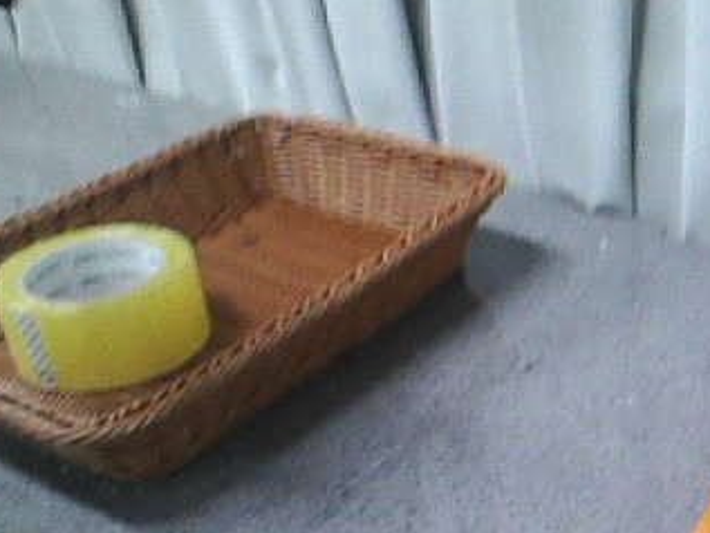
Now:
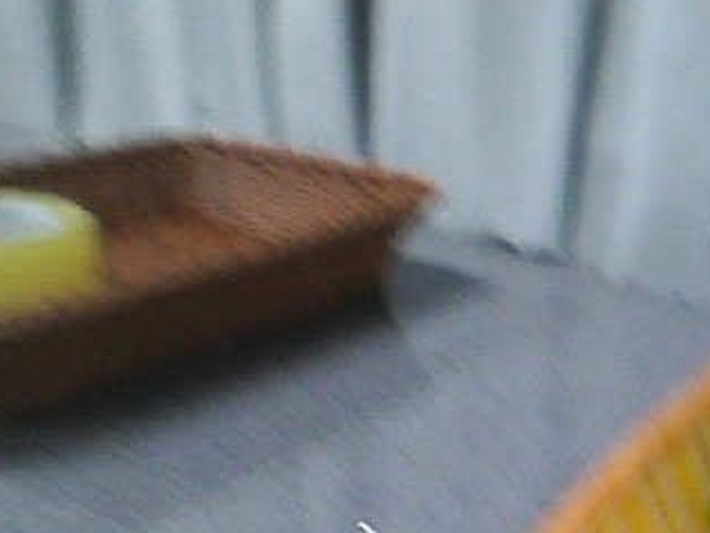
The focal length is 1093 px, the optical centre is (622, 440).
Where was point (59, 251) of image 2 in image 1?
[171, 302]
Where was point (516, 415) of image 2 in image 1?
[594, 430]
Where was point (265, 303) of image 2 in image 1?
[358, 323]
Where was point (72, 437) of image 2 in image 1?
[213, 488]
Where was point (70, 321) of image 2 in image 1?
[199, 397]
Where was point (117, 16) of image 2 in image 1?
out of view
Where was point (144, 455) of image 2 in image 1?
[276, 505]
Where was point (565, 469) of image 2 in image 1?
[642, 495]
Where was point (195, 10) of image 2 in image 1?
out of view
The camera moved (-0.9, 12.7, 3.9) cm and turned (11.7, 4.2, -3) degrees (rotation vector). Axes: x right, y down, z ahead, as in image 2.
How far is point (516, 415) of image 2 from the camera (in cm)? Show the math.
Same point in image 1: (594, 430)
Lens distortion: small
Without the rotation = (594, 430) rotated by (-11.7, -4.2, 3) degrees = (507, 653)
Parallax in y = 653 - 415 = 238 px
Pixels from centre = 653 - 440 = 213 px
Depth = (focal length · move down - pixels from centre · move ahead) / parallax = (1093 · 12.7 - 213 · 3.9) / 238 = (13881.1 - 830.7) / 238 = 13050.4 / 238 = 54.8 cm
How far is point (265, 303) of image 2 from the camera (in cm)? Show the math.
Same point in image 1: (358, 323)
Lens distortion: small
Without the rotation = (358, 323) rotated by (-11.7, -4.2, 3) degrees = (273, 531)
Parallax in y = 531 - 303 = 228 px
Pixels from centre = 531 - 440 = 91 px
Depth = (focal length · move down - pixels from centre · move ahead) / parallax = (1093 · 12.7 - 91 · 3.9) / 228 = (13881.1 - 354.9) / 228 = 13526.2 / 228 = 59.3 cm
